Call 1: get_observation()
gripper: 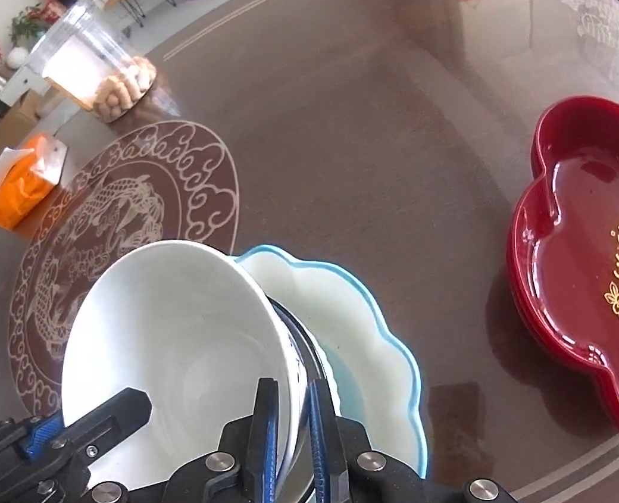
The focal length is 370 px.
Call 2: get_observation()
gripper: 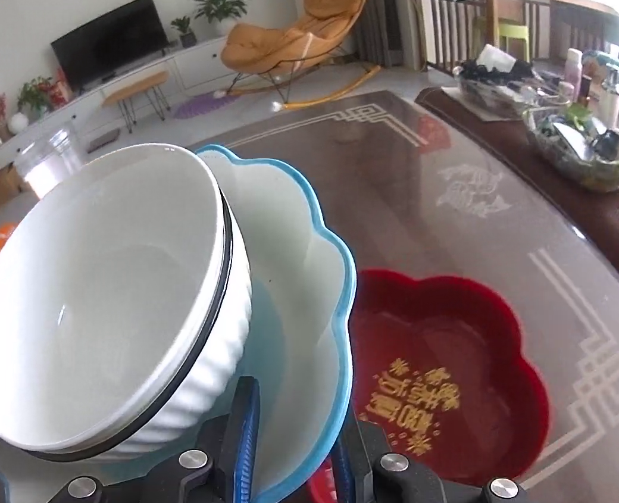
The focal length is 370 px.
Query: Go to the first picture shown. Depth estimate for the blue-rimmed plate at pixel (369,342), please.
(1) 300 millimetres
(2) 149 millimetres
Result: (2) 149 millimetres
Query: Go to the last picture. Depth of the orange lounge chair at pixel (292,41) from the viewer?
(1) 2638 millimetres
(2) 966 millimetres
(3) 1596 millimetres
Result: (3) 1596 millimetres
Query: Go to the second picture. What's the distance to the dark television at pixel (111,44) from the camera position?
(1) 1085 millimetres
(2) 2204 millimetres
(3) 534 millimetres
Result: (2) 2204 millimetres
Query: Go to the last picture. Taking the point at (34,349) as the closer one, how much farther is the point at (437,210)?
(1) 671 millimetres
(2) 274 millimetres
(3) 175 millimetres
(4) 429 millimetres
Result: (2) 274 millimetres
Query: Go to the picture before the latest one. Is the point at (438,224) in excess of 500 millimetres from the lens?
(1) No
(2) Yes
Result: (1) No
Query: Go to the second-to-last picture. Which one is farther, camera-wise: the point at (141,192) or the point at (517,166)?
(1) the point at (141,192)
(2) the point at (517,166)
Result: (1) the point at (141,192)
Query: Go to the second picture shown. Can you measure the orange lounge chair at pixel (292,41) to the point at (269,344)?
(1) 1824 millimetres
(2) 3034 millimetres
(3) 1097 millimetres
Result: (1) 1824 millimetres
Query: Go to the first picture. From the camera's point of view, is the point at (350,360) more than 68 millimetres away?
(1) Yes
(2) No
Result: (1) Yes
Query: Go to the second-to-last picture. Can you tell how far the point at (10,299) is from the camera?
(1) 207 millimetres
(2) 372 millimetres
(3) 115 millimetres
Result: (2) 372 millimetres
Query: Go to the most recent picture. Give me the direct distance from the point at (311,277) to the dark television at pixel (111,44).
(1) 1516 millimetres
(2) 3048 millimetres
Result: (2) 3048 millimetres
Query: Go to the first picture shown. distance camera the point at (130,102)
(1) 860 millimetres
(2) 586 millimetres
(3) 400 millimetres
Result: (3) 400 millimetres
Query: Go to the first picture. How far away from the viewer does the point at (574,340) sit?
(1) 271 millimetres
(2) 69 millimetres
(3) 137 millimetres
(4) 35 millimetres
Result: (3) 137 millimetres
